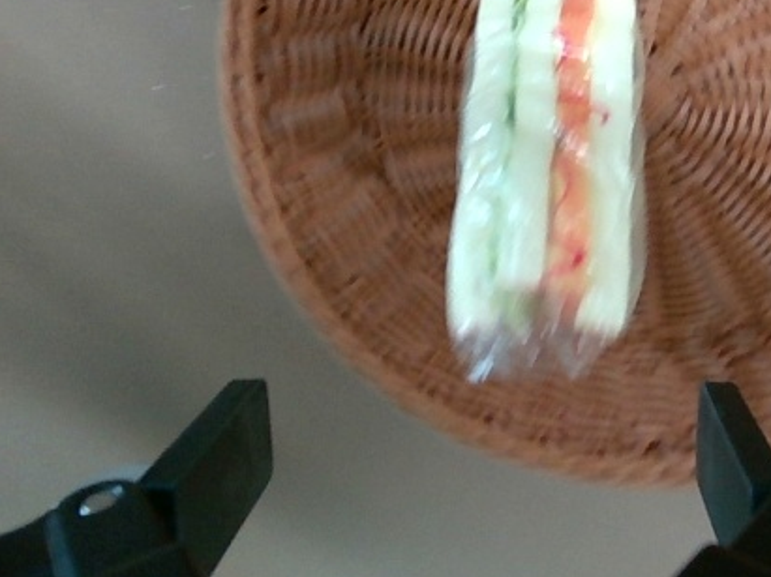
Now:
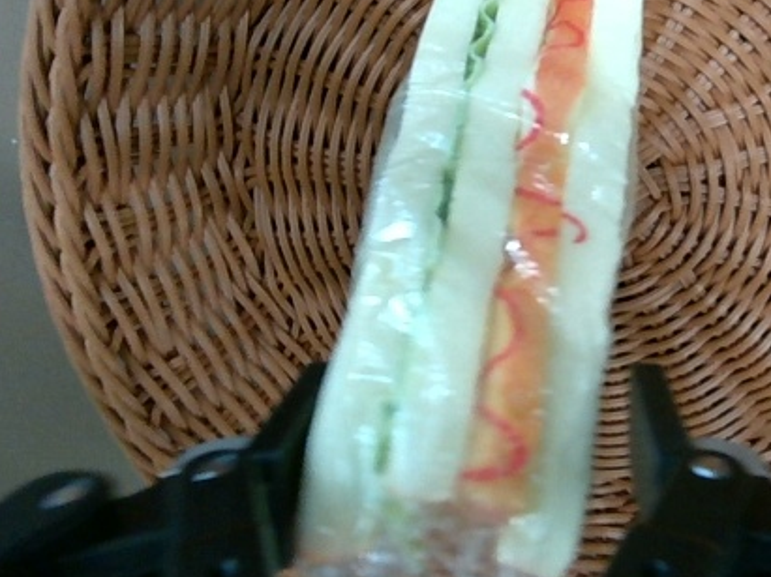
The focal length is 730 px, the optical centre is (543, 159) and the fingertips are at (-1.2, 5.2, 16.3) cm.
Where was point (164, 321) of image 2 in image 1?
[340, 258]
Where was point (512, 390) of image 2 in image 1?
[569, 221]
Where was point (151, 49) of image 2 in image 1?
[297, 62]
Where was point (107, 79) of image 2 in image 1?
[274, 88]
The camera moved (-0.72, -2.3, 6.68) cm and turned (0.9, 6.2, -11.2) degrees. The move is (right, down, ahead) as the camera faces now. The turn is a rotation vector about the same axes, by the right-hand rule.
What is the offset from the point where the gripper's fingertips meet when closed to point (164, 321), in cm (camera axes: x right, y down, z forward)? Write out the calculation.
Same point in image 1: (340, 258)
Lens distortion: small
Without the rotation = (340, 258) rotated by (-0.9, -6.2, 11.2) degrees = (234, 223)
Shift in y = 223 - 321 = -98 px
Pixels from centre = 223 - 159 = 64 px
Depth = (focal length * move down - pixels from centre * move ahead) / shift = (730 * (-2.3) - 64 * 6.68) / (-98) = (-1679 - 427.52) / (-98) = -2106.52 / (-98) = 21.5 cm
Right of the camera = (x - centre x) * depth / focal length = (164 - 543) * 21.5 / 730 = -11.2 cm
Down from the camera = (y - centre y) * depth / focal length = (321 - 159) * 21.5 / 730 = 4.8 cm
From the fingertips = (right, down, depth) - fingertips = (-11.2, 4.8, 21.5) - (-1.2, 5.2, 16.3) = (-10.0, -0.4, 5.2) cm
Would the fingertips close on that exact spot? no
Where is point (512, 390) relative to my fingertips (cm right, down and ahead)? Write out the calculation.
Same point in image 1: (569, 221)
Lens distortion: small
Without the rotation = (569, 221) rotated by (-0.9, -6.2, 11.2) degrees = (477, 229)
Shift in y = 229 - 390 = -161 px
Pixels from centre = 229 - 159 = 70 px
Depth = (focal length * move down - pixels from centre * move ahead) / shift = (730 * (-2.3) - 70 * 6.68) / (-161) = (-1679 - 467.6) / (-161) = -2146.6 / (-161) = 13.3 cm
Right of the camera = (x - centre x) * depth / focal length = (512 - 543) * 13.3 / 730 = -0.6 cm
Down from the camera = (y - centre y) * depth / focal length = (390 - 159) * 13.3 / 730 = 4.2 cm
From the fingertips = (right, down, depth) - fingertips = (-0.6, 4.2, 13.3) - (-1.2, 5.2, 16.3) = (0.6, -1.0, -3.0) cm
Would the fingertips close on that exact spot? maybe
